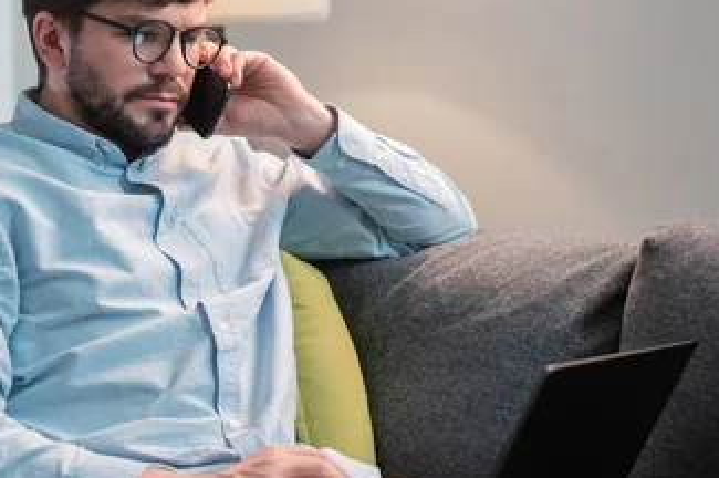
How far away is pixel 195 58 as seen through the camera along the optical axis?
1.88 metres

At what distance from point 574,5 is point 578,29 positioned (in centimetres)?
5

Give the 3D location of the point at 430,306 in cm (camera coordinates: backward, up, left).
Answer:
(-197, -8, -9)

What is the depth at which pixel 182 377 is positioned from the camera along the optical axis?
1.77 metres

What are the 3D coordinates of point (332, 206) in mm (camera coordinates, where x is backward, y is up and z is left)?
(-2074, 42, 35)

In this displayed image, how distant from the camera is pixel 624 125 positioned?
305 cm

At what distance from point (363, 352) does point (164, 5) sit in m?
0.51

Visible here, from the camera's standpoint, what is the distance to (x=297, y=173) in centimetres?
207

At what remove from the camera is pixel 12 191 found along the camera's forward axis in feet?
5.79

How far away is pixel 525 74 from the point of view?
3.12 metres

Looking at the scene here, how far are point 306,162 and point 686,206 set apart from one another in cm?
115

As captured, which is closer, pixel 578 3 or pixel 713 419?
pixel 713 419

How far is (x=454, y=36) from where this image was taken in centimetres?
318

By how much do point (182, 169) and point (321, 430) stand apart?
0.36m

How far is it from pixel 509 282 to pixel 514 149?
1248 mm

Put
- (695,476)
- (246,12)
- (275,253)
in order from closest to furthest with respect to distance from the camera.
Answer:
(695,476)
(275,253)
(246,12)

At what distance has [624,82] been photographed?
3.04 metres

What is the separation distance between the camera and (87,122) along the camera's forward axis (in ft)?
6.15

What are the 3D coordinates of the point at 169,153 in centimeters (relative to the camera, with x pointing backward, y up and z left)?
(-195, 10, 23)

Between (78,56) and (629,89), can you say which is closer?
(78,56)

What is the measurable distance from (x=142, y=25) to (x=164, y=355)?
1.26 feet

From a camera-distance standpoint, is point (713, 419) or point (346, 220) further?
point (346, 220)

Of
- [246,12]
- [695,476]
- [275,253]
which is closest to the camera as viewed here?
[695,476]
